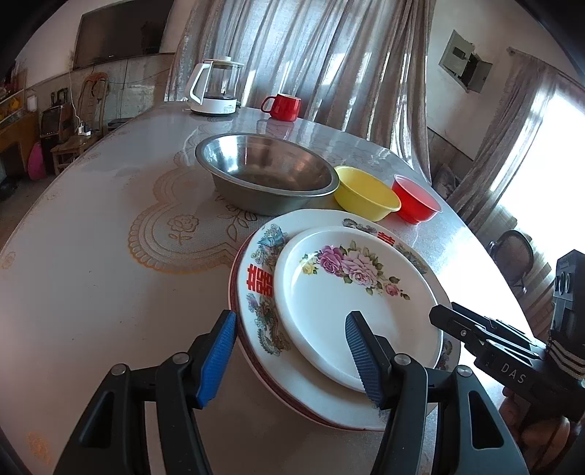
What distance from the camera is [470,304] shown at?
26.3 centimetres

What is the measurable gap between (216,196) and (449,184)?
2736 millimetres

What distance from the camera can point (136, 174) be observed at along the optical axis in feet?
0.78

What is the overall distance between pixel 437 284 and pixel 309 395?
172 millimetres

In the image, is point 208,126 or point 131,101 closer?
point 208,126

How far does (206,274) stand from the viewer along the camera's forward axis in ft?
0.57

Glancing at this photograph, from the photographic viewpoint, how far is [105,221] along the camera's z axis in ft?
0.56

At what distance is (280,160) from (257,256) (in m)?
0.19

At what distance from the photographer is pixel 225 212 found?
0.768ft

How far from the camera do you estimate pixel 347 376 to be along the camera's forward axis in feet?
0.35

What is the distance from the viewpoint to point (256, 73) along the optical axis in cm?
126.6

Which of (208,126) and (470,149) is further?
(470,149)

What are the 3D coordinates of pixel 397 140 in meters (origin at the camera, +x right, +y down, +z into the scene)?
(0.892, -0.963, 1.555)

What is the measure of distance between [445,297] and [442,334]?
4.8cm

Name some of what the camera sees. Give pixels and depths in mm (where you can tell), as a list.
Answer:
- small white rose plate [351, 303]: 178 mm
- red bowl [416, 199]: 320 mm
- steel bowl [267, 172]: 290 mm
- yellow bowl [365, 194]
- red mug [284, 106]: 582 mm
- white-based glass kettle [215, 87]

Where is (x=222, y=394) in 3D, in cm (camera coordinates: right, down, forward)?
(-4.3, 8.7, 11.6)

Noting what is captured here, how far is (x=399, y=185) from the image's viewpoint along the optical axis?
1.119ft

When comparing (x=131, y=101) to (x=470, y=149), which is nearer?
(x=131, y=101)
